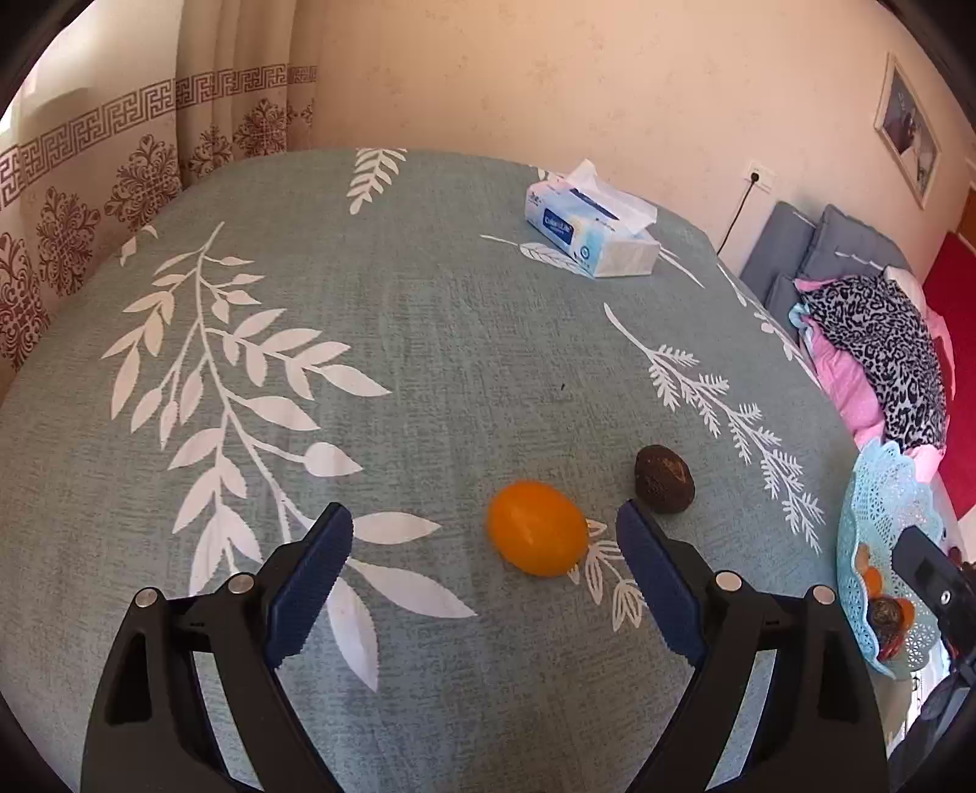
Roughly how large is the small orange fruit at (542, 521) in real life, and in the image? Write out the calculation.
True size: about 3.7 cm
Opposite edges: (513, 566), (562, 492)
Size in the image = sqrt((562 - 513)^2 + (566 - 492)^2) = 89 px
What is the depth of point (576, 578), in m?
0.157
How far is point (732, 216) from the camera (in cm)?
111.5
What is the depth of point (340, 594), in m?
0.131
